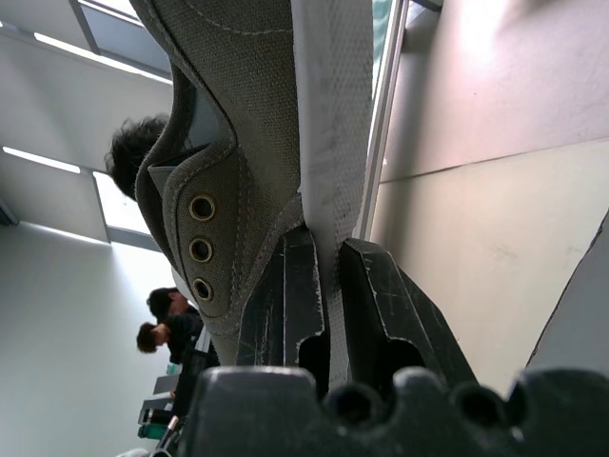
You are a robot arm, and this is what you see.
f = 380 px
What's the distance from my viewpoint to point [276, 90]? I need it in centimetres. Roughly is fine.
10 cm

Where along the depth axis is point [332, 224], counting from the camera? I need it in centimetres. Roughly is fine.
9 cm

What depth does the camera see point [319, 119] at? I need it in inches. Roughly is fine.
3 in

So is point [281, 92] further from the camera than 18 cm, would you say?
No

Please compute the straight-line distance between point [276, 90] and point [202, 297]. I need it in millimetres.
74 mm

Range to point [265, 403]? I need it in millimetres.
52 mm

